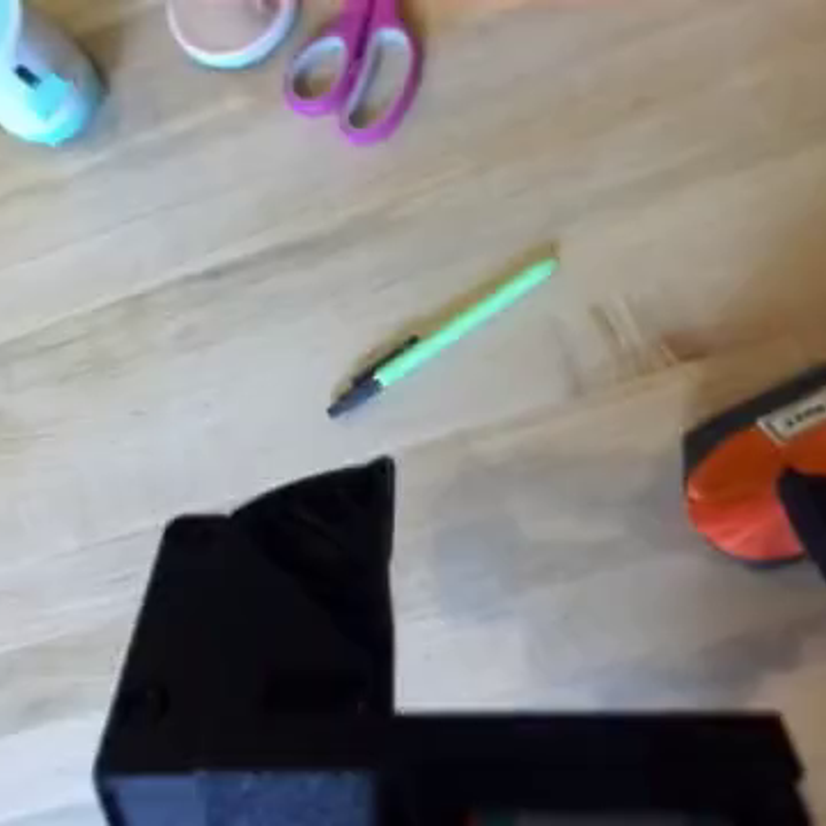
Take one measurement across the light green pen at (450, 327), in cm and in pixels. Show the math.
Physical size ≈ 14.7 cm
Endpoints: (329, 409), (554, 259)
Size in pixels = √((554 - 329)² + (409 - 259)²) = 270 px
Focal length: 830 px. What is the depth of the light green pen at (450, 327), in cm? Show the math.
Depth = focal length × physical size / size in pixels = 830 × 14.7 / 270 = 45.2 cm
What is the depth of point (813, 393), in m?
0.381
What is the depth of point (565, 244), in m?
0.455
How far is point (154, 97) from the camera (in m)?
0.535
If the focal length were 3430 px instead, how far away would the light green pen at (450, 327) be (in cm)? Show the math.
Depth = focal length × physical size / size in pixels = 3430 × 14.7 / 270 = 186.7 cm
